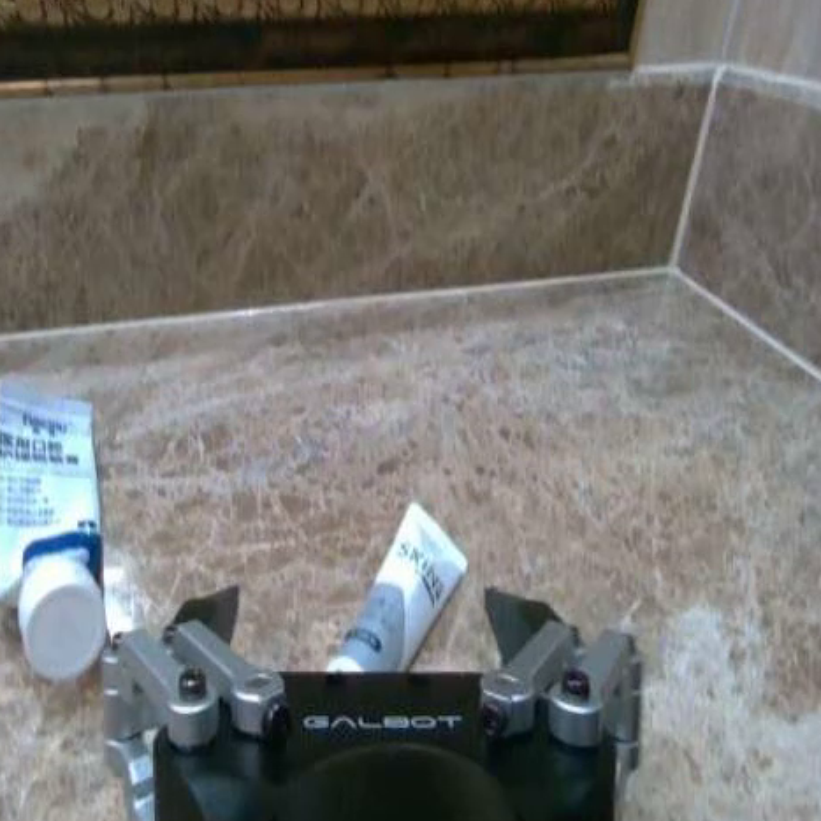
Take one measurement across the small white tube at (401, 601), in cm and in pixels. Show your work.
True size: about 2.9 cm
Edge pixels: (373, 587), (435, 619)
Apparent size = sqrt((435 - 373)^2 + (619 - 587)^2) = 70 px
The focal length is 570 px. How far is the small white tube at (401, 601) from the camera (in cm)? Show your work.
Distance = focal length * true size / apparent size = 570 * 2.9 / 70 = 23.6 cm
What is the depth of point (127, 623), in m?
0.249
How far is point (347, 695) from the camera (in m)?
0.143
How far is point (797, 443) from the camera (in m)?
0.327
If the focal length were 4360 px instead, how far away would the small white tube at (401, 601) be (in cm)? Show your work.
Distance = focal length * true size / apparent size = 4360 * 2.9 / 70 = 180.6 cm
